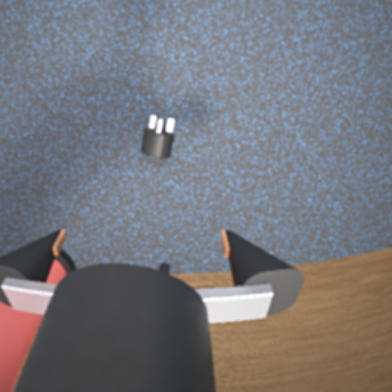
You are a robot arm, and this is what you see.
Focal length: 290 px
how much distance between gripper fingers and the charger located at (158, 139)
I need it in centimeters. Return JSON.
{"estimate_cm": 19.9}
